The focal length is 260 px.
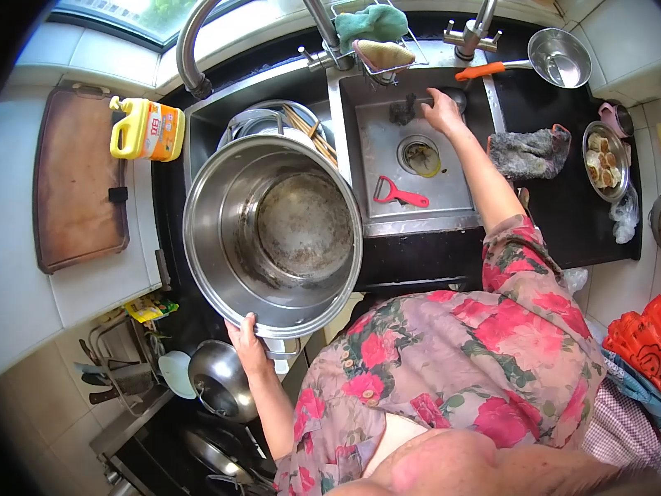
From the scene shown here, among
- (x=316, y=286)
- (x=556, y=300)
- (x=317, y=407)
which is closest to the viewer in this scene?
(x=556, y=300)

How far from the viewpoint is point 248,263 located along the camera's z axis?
51.8 cm

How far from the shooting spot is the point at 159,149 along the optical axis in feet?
1.607

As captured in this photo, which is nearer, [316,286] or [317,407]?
[317,407]

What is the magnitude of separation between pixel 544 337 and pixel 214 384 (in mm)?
806

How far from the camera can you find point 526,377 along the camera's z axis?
0.130 meters

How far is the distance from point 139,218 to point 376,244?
1.994ft

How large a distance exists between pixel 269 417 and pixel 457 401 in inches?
13.29

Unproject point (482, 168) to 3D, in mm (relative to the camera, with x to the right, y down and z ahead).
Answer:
(235, -129, 332)

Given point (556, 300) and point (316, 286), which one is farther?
point (316, 286)

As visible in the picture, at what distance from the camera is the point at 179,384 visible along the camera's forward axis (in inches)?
27.21

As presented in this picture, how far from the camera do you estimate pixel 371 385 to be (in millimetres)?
256

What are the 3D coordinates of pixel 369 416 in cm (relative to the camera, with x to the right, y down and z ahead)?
(3.7, 17.5, 22.1)

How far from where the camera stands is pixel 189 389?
682mm

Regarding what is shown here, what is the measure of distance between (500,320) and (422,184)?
0.491 meters

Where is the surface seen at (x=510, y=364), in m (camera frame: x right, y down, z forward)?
(0.143, 0.093, 0.151)

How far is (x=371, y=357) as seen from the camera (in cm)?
28.9

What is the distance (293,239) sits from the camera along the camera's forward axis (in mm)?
527

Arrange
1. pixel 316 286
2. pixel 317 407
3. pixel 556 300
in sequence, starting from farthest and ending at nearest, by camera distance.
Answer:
pixel 316 286 > pixel 317 407 > pixel 556 300

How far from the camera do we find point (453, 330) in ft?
0.703

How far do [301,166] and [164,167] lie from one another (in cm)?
43.8

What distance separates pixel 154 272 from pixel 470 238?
2.548 feet
